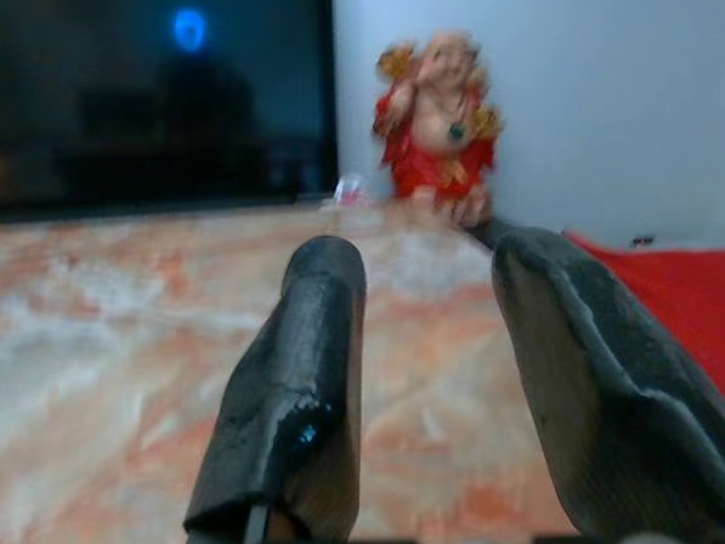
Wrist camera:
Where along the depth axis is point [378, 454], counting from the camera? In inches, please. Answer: About 11.9 inches from the camera.
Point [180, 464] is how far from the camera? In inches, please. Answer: I'd say 11.8 inches.
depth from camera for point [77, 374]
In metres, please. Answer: I'd estimate 0.391 metres.
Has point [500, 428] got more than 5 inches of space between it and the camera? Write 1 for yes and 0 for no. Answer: 1
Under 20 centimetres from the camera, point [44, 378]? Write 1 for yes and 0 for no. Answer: 0
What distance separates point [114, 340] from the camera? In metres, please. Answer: Estimated at 0.439 metres.
